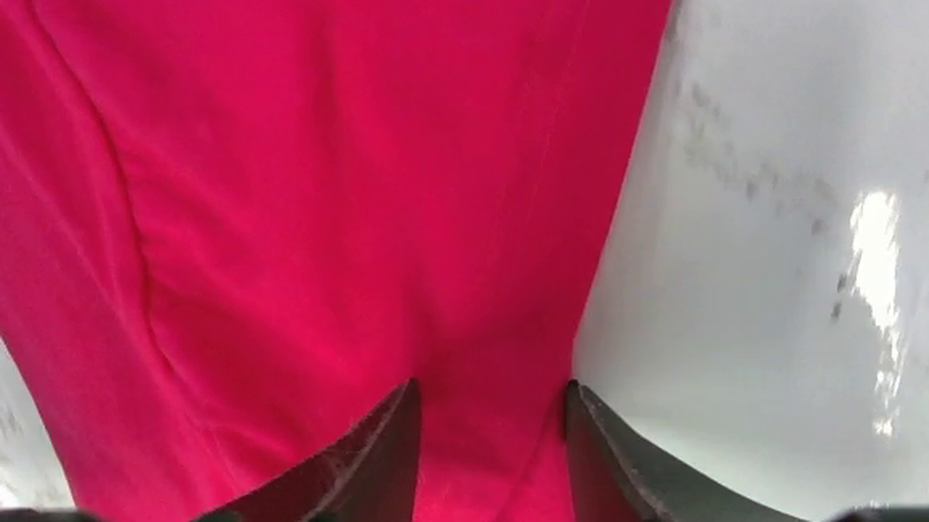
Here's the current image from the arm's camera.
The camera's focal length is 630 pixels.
Looking at the image, does the cloth near <306, 163> sit to the right of the end effector? Write 1 for yes and 0 for no.
Answer: 0
find the forward offset of the cloth near <306, 163> from the fingertips along the tool axis
Roughly is fine.
Answer: 5 centimeters.
